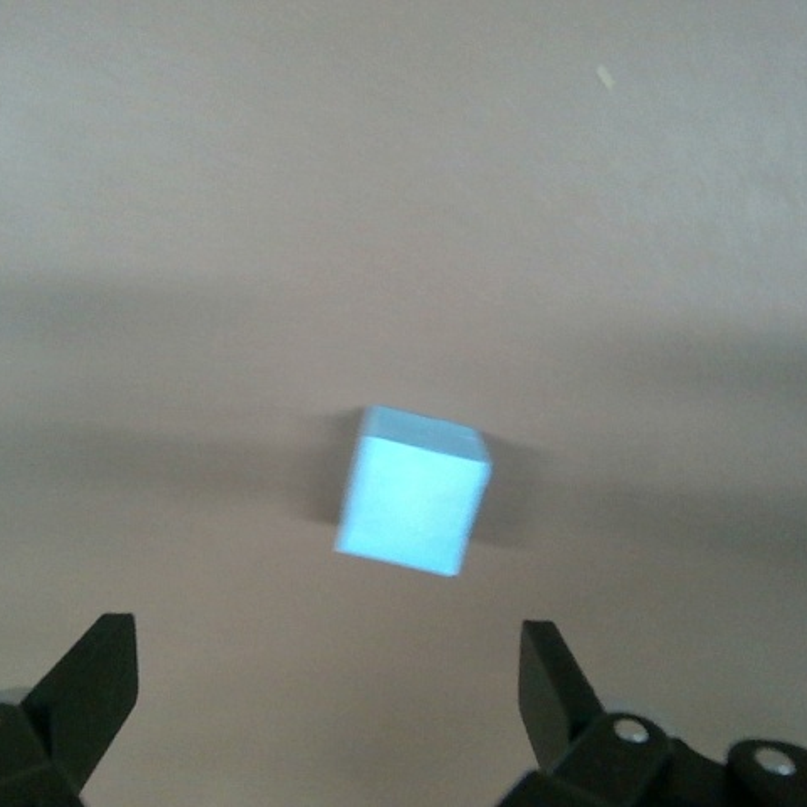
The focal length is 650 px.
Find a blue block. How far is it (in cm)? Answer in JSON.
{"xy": [419, 474], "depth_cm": 29.4}
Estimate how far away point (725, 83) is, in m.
0.298
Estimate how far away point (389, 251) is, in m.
0.327
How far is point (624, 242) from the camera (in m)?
0.319
